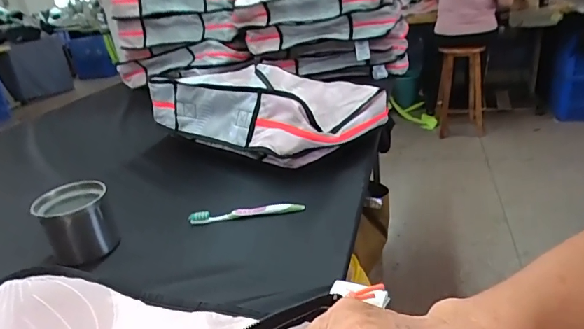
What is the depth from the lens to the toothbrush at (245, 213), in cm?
68.8
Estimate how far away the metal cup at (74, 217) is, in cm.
66.0
